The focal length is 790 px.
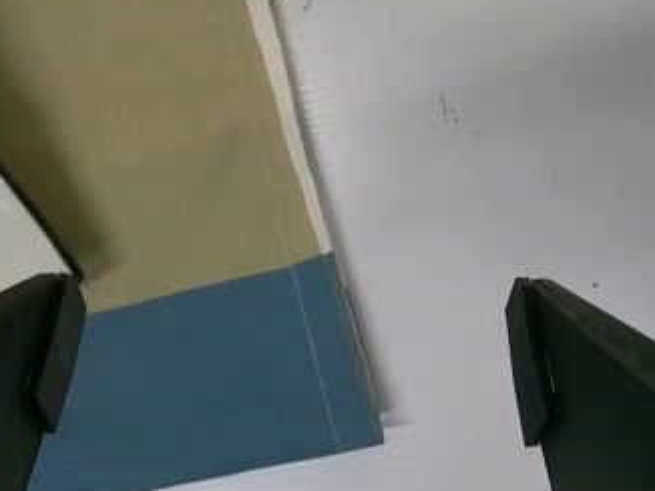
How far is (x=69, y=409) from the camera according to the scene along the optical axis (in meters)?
0.38

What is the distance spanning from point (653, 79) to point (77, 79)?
9.62 inches

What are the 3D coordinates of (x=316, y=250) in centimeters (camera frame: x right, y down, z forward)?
(-0.5, 0.2, 34.5)

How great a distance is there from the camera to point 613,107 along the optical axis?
322 millimetres

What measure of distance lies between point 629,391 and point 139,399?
0.994ft

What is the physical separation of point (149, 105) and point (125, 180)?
35mm

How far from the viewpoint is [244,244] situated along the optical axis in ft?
1.14

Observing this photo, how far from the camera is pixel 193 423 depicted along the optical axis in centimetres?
36.8

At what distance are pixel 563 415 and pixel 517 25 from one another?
0.23 m

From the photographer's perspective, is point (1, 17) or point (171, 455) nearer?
point (1, 17)

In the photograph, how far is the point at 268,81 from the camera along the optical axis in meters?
0.33

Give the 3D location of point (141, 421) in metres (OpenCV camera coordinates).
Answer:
(-0.087, 0.081, 0.372)

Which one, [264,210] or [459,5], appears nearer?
[459,5]

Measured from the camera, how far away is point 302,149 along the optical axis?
336 mm

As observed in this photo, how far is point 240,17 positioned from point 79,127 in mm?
87

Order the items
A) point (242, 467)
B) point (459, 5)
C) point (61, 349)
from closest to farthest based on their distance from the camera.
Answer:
point (61, 349) < point (459, 5) < point (242, 467)

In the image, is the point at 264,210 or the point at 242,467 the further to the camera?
the point at 242,467

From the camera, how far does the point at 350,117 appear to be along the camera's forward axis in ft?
1.10

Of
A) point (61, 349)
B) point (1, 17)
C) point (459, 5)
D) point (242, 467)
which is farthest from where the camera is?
point (242, 467)

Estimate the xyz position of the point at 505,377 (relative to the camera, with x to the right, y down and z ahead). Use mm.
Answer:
(78, 58, 353)

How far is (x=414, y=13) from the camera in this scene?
322 millimetres

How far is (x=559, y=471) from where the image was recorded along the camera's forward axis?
129 millimetres

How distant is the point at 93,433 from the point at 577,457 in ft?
0.99
